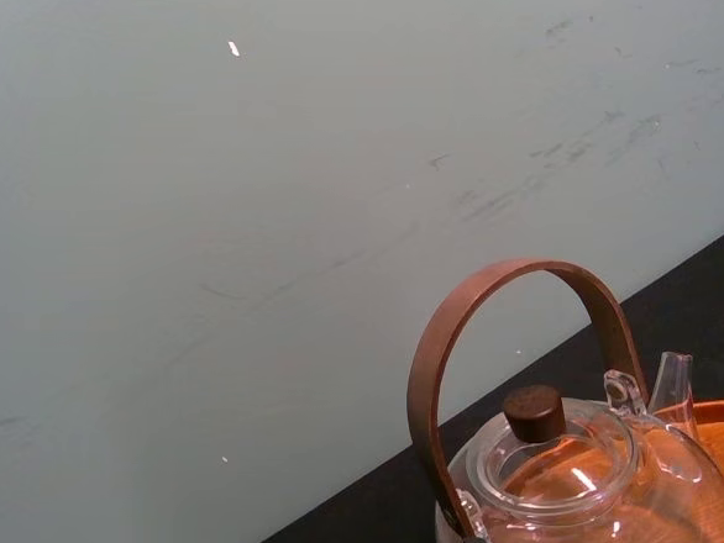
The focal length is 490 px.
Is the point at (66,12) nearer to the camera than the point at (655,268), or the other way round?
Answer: That's the point at (66,12).
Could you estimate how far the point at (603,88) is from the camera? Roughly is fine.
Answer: About 456 mm.
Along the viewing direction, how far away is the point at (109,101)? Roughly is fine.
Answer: 346 mm or so.
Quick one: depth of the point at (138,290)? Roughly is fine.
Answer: It's about 373 mm away.
